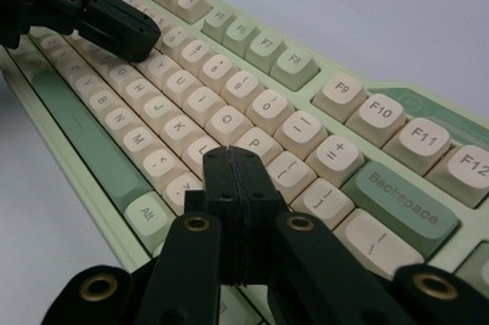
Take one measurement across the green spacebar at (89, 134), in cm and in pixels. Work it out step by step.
Real span ≈ 1.7 cm
Edges: (74, 146), (101, 126)
Apparent span = √((101 − 74)² + (146 − 126)²) = 34 px
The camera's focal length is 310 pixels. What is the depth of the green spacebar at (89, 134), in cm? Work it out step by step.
Depth = focal length × real span ÷ apparent span = 310 × 1.7 ÷ 34 = 15.5 cm
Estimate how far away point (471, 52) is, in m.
0.189
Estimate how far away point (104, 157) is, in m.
0.155
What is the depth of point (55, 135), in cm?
17.4
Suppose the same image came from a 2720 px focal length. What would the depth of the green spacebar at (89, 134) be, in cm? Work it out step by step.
Depth = focal length × real span ÷ apparent span = 2720 × 1.7 ÷ 34 = 136.0 cm
